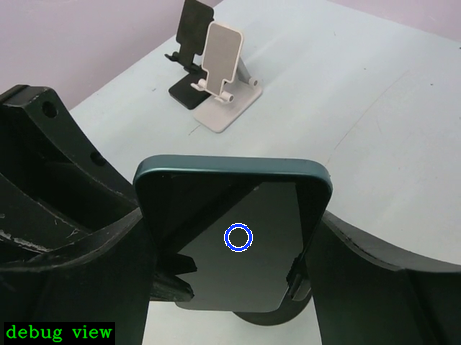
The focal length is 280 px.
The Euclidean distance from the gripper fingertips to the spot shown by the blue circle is 3.5 centimeters.
